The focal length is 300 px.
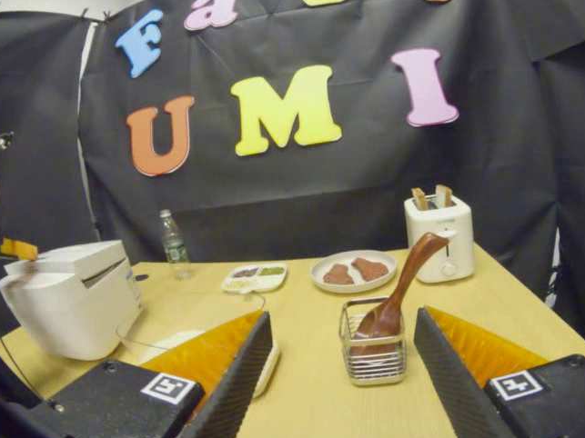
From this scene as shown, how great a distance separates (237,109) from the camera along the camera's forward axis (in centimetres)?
93.4

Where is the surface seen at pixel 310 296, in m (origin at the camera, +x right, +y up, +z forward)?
(0.034, -0.184, 0.588)

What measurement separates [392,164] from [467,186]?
0.260 metres

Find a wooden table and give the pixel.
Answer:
(337, 431)

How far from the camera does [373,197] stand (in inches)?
34.15

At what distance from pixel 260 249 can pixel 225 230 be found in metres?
0.145

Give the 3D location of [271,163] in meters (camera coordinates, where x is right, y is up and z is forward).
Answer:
(-0.071, 0.204, 0.931)

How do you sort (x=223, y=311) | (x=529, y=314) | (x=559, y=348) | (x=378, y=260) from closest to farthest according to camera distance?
(x=559, y=348) < (x=529, y=314) < (x=223, y=311) < (x=378, y=260)

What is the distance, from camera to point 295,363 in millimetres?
372

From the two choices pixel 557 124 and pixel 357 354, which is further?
pixel 557 124

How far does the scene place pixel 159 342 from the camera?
0.455 metres

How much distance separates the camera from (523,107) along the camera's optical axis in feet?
2.165

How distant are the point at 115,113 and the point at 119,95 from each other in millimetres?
88

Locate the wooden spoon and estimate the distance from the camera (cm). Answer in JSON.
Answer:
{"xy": [398, 287], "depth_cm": 32.0}

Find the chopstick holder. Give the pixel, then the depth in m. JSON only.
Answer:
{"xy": [373, 356], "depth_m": 0.288}

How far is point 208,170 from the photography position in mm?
974

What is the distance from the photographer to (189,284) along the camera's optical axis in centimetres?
74.9

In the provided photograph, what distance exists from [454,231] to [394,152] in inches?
16.74

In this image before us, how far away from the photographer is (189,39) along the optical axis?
88.6 centimetres

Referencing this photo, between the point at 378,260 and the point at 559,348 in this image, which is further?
the point at 378,260
